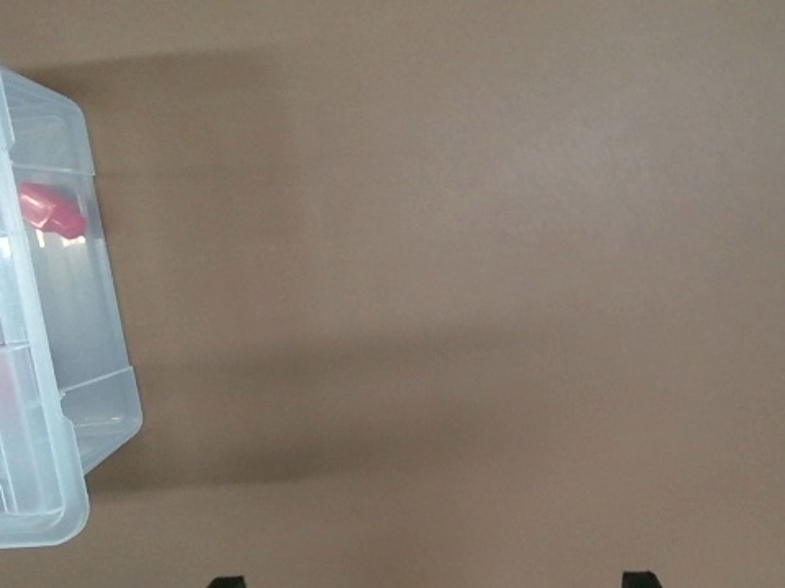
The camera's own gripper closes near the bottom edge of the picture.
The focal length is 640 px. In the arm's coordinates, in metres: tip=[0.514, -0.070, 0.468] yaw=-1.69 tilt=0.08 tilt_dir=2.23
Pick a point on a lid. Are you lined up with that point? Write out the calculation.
Lid: at (17, 475)
Spot straight below the gripper: (490, 332)
Gap right in the image ~ -0.343 m
Gap up in the image ~ -0.078 m
Image right, in the arm's axes = (cos(yaw), sin(yaw)) = (cos(-1.69), sin(-1.69)) = (-0.119, -0.993)
Image up, in the arm's axes = (-sin(yaw), cos(yaw)) = (0.993, -0.119)
Move = gap right * image right + gap up * image up = -0.343 * (-0.119, -0.993) + (-0.078) * (0.993, -0.119) = (-0.037, 0.350) m
Target = tip + move = (0.514, -0.070) + (-0.037, 0.350) = (0.477, 0.280) m
Distance to move = sqrt((-0.037)**2 + 0.350**2) = 0.352 m
Lined up (within 0.02 m)? 0.352 >= 0.02, so no
